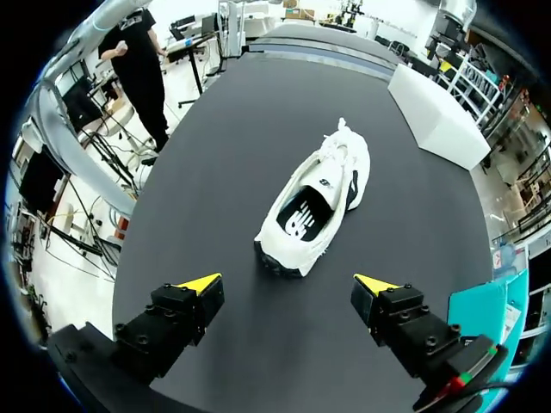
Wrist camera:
the dark insole near (302, 220) distance from viewpoint (cm): 25
the surface at (256, 89) distance from viewpoint (cm): 46
the surface at (216, 151) distance from viewpoint (cm): 34
the surface at (224, 155) distance from viewpoint (cm): 34
